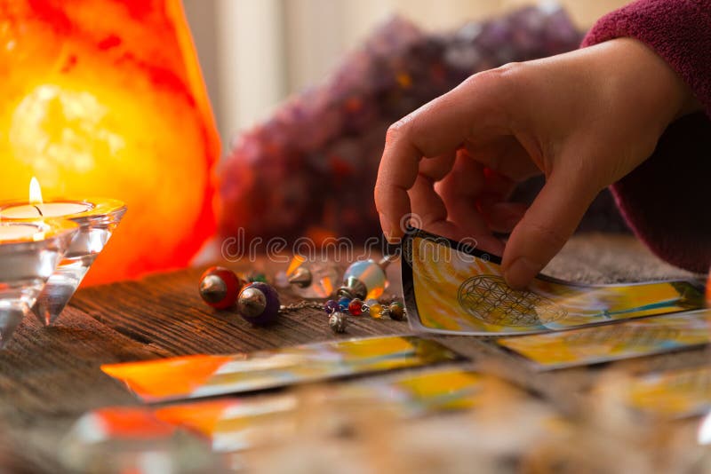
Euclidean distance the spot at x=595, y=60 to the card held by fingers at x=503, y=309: 9 centimetres
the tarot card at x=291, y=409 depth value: 34 centimetres
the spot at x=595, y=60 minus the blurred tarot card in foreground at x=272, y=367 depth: 6 centimetres
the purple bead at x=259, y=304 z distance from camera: 42 centimetres
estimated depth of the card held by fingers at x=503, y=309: 42 centimetres
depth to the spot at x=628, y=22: 45 centimetres
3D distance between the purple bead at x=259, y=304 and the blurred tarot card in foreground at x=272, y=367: 5 centimetres
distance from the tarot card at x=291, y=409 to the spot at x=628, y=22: 20 centimetres
